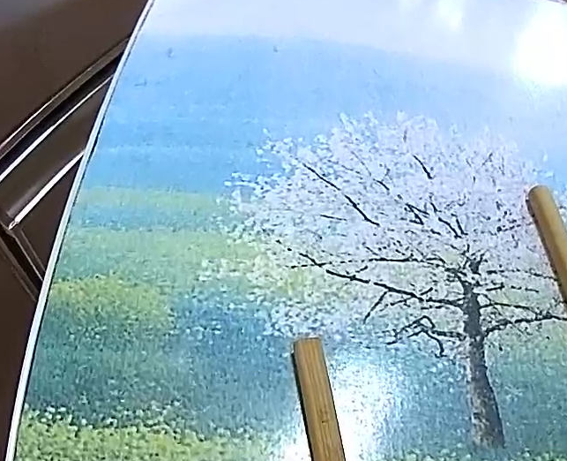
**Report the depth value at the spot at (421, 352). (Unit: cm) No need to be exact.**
14 cm

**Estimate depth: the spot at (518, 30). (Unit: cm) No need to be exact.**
25 cm

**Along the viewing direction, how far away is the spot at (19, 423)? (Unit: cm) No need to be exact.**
13 cm

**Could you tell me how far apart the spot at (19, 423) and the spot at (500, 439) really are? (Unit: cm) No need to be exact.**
13 cm

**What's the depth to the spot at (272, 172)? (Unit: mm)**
179 mm

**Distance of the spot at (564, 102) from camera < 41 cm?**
Yes

